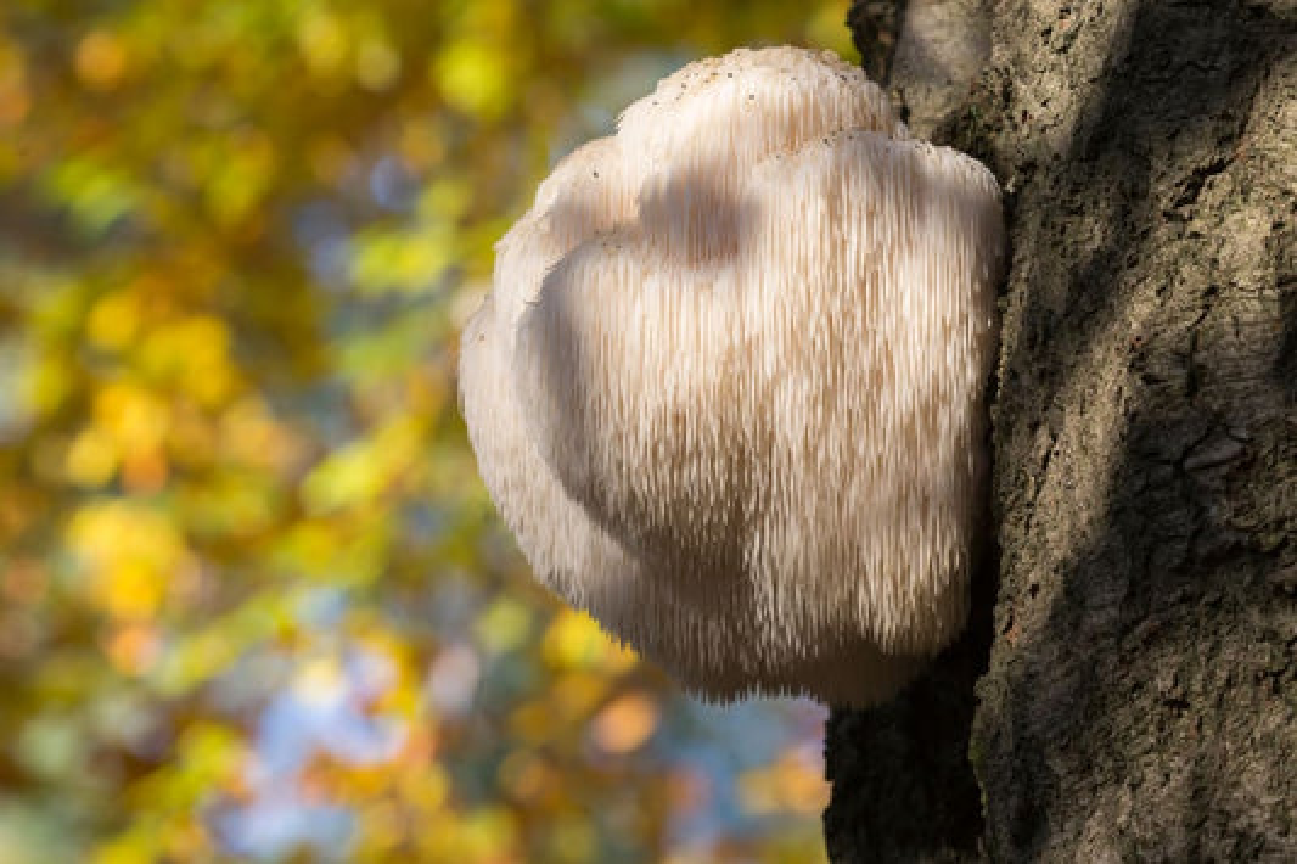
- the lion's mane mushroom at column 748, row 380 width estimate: 7.5 inches
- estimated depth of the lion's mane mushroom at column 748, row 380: 26.9 inches
